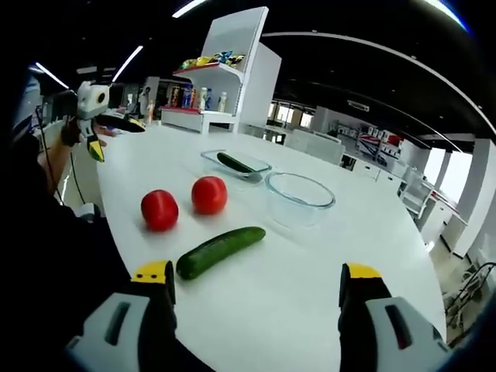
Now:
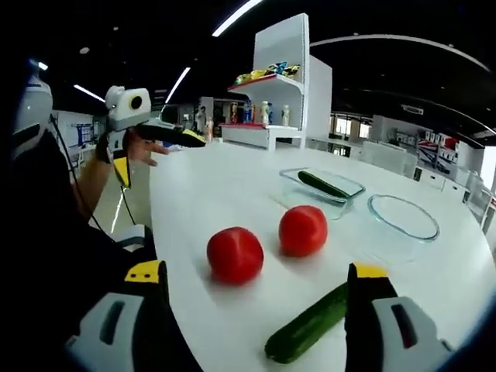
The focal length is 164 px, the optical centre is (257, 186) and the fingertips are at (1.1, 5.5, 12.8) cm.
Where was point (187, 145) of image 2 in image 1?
[130, 130]
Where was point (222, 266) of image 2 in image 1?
[149, 216]
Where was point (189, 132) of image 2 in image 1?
[132, 121]
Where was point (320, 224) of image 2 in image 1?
[220, 190]
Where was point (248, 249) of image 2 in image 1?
[167, 205]
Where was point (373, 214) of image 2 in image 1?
[268, 186]
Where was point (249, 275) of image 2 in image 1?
[168, 224]
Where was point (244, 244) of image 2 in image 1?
[164, 201]
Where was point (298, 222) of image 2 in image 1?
[204, 188]
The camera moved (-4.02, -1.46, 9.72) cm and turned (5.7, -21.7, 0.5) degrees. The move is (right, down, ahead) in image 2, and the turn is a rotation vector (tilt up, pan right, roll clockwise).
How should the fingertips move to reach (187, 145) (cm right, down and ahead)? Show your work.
Match in image 1: (130, 130)
Lens distortion: too large to triangulate
Depth by eye ≈ 27.0 cm
Right of the camera ≈ -12.8 cm
Down from the camera ≈ -7.5 cm
Offset = (right, down, depth) - fingertips = (-12.8, -7.5, 27.0) - (1.1, 5.5, 12.8) = (-13.9, -13.0, 14.2) cm
Would the fingertips close on that exact spot? no
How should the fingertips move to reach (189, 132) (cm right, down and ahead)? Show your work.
Match in image 1: (132, 121)
Lens distortion: too large to triangulate
Depth by eye ≈ 26.6 cm
Right of the camera ≈ -12.3 cm
Down from the camera ≈ -9.7 cm
Offset = (right, down, depth) - fingertips = (-12.3, -9.7, 26.6) - (1.1, 5.5, 12.8) = (-13.4, -15.2, 13.8) cm
Would the fingertips close on that exact spot? no
